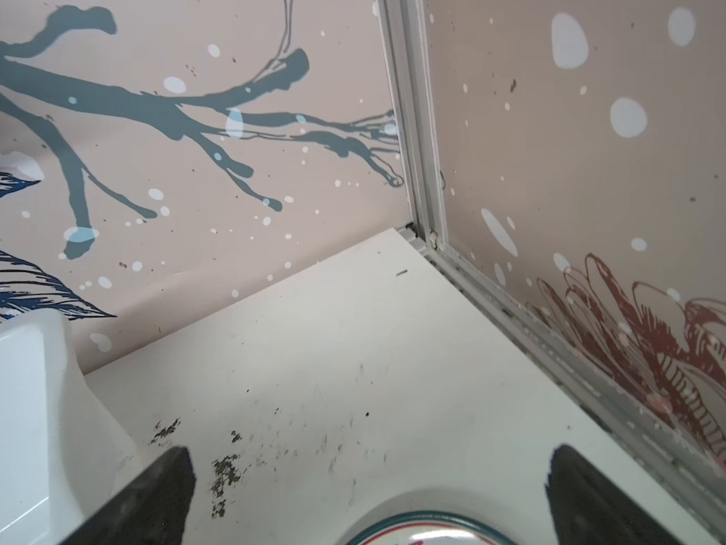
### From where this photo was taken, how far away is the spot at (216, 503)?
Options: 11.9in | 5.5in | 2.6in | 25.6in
11.9in

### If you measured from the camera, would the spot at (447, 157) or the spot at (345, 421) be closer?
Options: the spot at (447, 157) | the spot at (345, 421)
the spot at (345, 421)

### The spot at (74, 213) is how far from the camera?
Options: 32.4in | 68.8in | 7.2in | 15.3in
15.3in

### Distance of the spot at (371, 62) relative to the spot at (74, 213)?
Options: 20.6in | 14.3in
14.3in

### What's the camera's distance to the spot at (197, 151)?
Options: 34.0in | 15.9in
15.9in

